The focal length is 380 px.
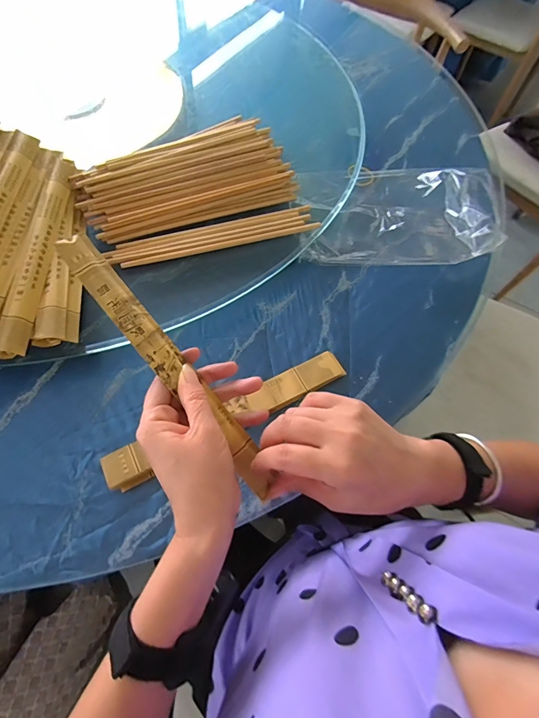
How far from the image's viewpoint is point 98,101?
155.5 centimetres

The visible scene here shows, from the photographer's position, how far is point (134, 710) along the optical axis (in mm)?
250

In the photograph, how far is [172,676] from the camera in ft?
0.866

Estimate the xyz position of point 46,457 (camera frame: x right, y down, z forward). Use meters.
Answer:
(-0.221, 0.097, 0.374)

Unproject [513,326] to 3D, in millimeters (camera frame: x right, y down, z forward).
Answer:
(540, -73, 839)

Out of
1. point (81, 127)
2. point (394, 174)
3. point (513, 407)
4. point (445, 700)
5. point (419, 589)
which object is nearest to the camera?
point (445, 700)

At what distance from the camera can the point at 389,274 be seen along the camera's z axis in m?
0.506

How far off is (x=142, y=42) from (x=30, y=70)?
45.6 centimetres

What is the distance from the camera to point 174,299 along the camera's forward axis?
461 mm

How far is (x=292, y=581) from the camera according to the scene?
1.200 feet

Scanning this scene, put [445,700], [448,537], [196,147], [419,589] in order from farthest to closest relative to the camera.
[196,147] → [448,537] → [419,589] → [445,700]

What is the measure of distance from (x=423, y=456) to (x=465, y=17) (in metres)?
2.300

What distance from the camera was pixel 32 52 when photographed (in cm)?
137.2

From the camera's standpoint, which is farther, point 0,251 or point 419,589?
point 0,251

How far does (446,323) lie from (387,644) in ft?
1.211

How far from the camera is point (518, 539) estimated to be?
0.245m

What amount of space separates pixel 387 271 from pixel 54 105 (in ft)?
5.591

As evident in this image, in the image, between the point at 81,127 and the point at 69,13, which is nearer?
the point at 69,13

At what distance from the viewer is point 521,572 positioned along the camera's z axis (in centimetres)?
22.6

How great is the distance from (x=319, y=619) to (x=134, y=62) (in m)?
1.987

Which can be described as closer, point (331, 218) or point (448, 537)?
point (448, 537)

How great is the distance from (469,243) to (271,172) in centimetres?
28.6

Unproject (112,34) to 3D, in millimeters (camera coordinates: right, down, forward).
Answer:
(-624, -1297, 1447)
